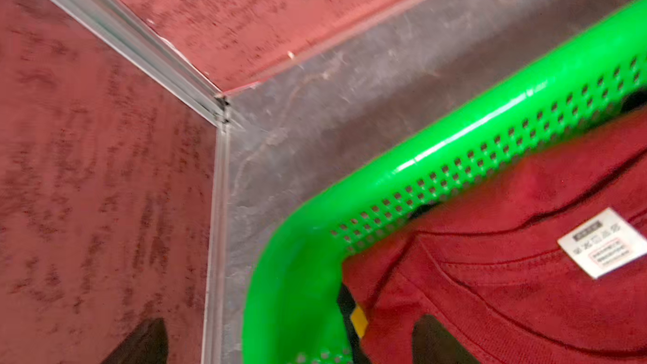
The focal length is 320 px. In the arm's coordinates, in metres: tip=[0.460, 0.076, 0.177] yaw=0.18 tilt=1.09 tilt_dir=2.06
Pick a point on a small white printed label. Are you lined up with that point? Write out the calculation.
Small white printed label: at (604, 241)
Going straight down, the gripper lands at: (380, 340)
Error right in the image: about 0.107 m
Error up in the image: about 0.035 m
Image right, in the arm's axes = (cos(yaw), sin(yaw)) = (cos(0.18), sin(0.18)) = (0.984, 0.179)
Image up, in the arm's axes = (-sin(yaw), cos(yaw)) = (-0.179, 0.984)
Move = error right * image right + error up * image up = 0.107 * (0.984, 0.179) + 0.035 * (-0.179, 0.984) = (0.099, 0.054) m
New position = tip + move = (0.460, 0.076) + (0.099, 0.054) = (0.559, 0.130) m
Length of the move = sqrt(0.099^2 + 0.054^2) = 0.113 m
Lined up (within 0.02 m)? 0.113 >= 0.02, so no
